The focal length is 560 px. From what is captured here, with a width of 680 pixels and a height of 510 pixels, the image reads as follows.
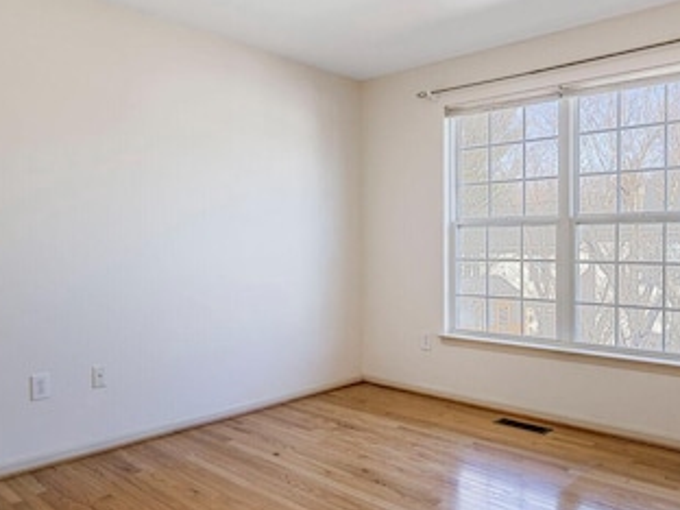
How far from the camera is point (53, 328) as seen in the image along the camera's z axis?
2895 millimetres

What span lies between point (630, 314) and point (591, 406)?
1.96 ft

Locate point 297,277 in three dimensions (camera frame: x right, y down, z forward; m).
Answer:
(-0.31, 0.17, 4.09)

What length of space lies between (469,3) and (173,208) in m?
2.06

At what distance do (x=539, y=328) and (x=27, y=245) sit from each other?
9.91 feet

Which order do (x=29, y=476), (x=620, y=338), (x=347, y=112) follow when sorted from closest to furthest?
(x=29, y=476) < (x=620, y=338) < (x=347, y=112)

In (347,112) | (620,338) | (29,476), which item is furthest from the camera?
(347,112)

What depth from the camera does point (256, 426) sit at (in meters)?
3.48

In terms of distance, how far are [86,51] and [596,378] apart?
3.42 m

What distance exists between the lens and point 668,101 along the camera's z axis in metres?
3.07

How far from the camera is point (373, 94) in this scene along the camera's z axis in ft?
14.7

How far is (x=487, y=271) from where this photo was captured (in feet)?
12.8

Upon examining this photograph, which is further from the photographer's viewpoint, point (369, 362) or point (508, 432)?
point (369, 362)

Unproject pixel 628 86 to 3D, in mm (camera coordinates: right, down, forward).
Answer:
(1680, -981, 3191)

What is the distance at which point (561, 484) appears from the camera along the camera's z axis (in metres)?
2.58

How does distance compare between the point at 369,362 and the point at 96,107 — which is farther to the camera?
the point at 369,362

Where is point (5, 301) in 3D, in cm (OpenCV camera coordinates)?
(-162, 23, 274)

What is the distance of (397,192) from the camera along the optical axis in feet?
14.1

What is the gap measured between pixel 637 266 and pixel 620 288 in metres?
0.16

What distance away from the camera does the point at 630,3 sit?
300 centimetres

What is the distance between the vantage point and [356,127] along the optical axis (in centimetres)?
453

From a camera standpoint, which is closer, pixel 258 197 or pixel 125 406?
pixel 125 406

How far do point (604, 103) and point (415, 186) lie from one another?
141 cm
